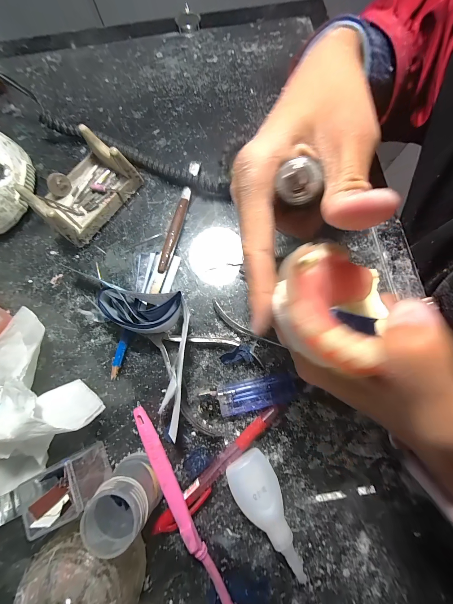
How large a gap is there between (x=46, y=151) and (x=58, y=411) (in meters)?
0.283

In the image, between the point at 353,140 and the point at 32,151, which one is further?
the point at 32,151

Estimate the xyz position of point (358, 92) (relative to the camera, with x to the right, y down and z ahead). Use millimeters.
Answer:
(58, -92, 104)

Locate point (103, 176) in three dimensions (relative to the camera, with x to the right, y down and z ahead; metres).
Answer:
(-0.131, -0.133, 0.252)

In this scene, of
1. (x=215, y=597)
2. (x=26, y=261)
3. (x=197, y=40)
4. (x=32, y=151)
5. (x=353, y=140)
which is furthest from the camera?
(x=197, y=40)

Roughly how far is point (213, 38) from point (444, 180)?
12.68 inches

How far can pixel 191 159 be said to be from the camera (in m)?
0.267

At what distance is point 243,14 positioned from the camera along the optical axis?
12.35 inches

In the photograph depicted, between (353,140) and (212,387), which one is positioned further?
(212,387)

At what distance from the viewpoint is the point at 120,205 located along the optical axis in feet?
0.827

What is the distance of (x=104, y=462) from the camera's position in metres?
0.202

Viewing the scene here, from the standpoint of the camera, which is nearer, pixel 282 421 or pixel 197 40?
pixel 282 421

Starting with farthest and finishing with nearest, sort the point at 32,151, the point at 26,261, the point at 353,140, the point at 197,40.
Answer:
the point at 197,40 → the point at 32,151 → the point at 26,261 → the point at 353,140

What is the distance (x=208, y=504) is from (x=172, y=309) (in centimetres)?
16.3

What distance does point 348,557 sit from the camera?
0.186m

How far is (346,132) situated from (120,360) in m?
0.223

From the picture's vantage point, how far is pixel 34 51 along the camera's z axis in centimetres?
30.5

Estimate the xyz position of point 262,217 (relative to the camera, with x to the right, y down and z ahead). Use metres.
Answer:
(0.017, -0.039, 0.111)

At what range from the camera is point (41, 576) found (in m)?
0.149

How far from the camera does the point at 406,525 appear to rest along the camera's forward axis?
188 mm

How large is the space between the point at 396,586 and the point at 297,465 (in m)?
0.110

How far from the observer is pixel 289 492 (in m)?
0.196

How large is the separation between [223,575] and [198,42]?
553mm
